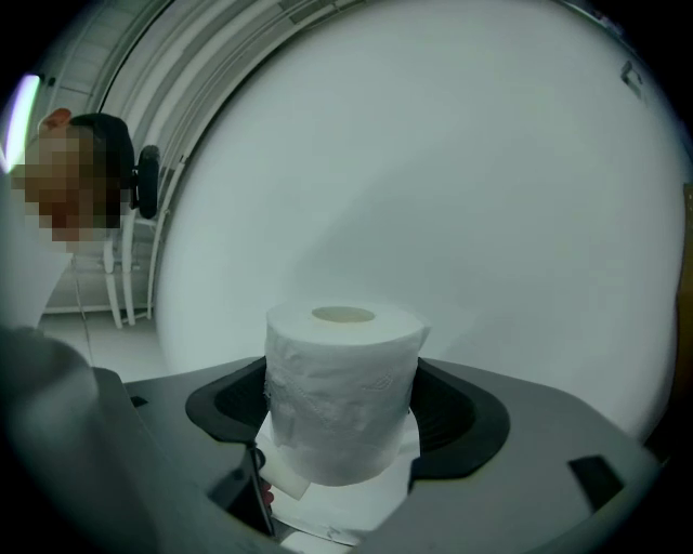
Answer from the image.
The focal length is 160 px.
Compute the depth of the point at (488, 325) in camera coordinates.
17.5 cm

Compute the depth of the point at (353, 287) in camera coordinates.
25.4 cm

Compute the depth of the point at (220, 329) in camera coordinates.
42.9 cm

